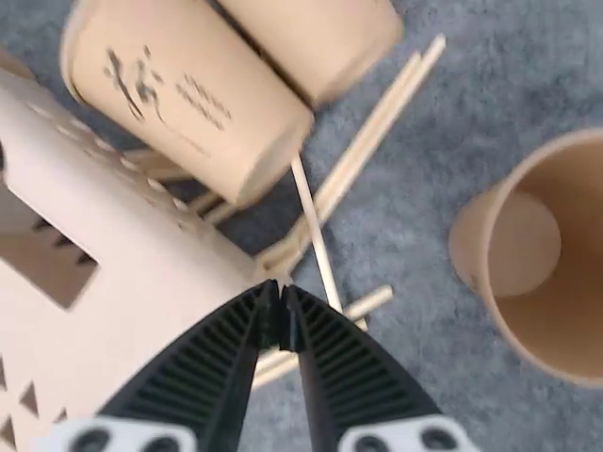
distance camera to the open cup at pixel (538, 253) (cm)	20.9
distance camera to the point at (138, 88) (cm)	17.3
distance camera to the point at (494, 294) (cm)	21.2
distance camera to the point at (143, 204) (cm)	16.3
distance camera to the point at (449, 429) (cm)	7.7
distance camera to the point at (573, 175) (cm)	17.1
